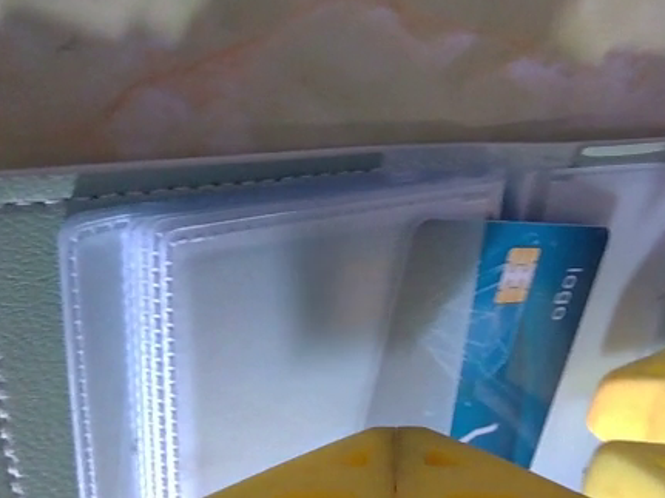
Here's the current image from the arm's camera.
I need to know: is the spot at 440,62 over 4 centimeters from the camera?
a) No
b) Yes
b
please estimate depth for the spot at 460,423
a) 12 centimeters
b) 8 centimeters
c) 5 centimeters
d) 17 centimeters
a
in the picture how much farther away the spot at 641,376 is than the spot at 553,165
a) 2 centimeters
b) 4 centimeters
a
